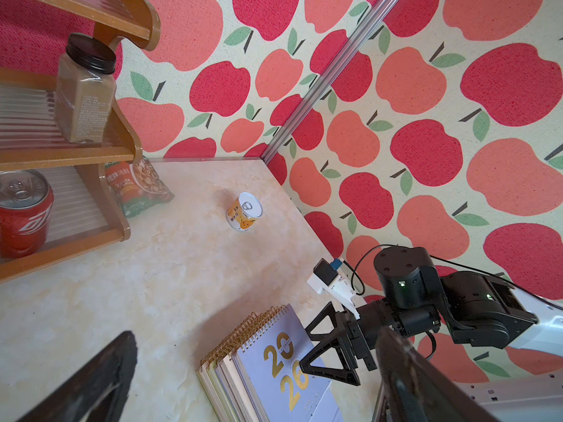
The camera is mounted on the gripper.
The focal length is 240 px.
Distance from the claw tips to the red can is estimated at three hundred one millimetres.
